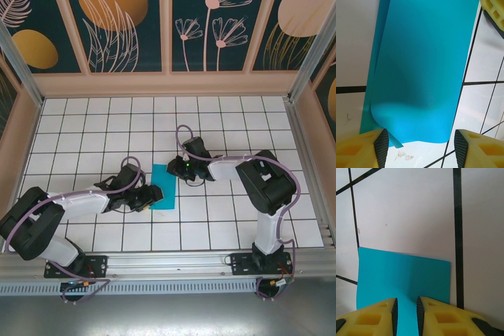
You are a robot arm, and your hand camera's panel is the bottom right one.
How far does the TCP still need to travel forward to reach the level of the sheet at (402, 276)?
0.016 m
